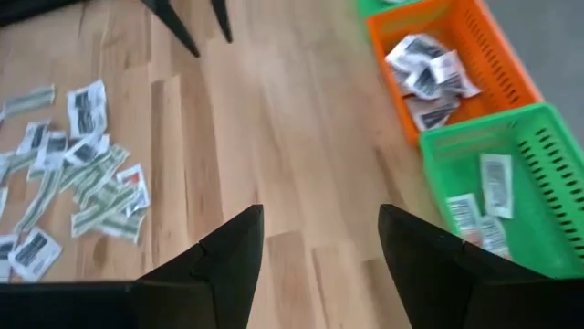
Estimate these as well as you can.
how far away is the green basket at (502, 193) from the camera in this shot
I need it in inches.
10.8 inches
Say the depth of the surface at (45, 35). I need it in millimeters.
495 millimeters
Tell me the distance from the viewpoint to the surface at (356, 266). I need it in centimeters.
28.5 centimeters
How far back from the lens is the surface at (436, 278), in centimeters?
7.0 centimeters
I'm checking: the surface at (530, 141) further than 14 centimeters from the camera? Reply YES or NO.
YES
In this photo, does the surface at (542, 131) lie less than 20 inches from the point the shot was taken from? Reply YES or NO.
YES
